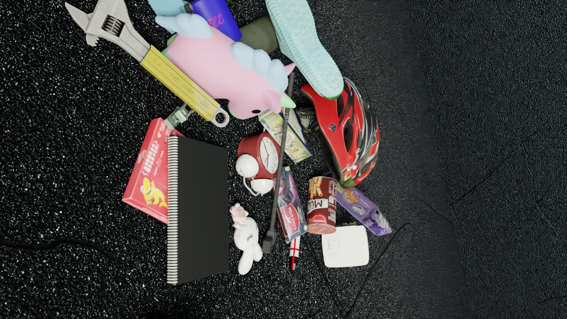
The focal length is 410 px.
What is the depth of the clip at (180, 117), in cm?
61.9
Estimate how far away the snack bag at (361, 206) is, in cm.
100.4
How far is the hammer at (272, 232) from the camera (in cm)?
74.8
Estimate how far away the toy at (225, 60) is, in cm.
63.5
